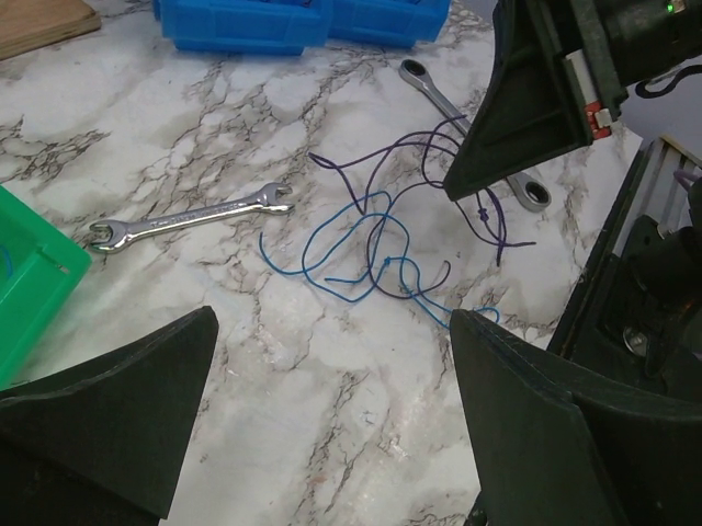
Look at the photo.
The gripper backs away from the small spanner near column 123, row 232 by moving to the right.
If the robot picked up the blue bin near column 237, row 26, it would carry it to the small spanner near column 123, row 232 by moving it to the left in the frame.
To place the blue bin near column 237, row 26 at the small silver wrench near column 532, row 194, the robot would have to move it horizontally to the right in the image.
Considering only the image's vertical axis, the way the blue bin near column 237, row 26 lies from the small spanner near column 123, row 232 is up.
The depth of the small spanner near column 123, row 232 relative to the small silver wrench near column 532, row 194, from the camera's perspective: closer.
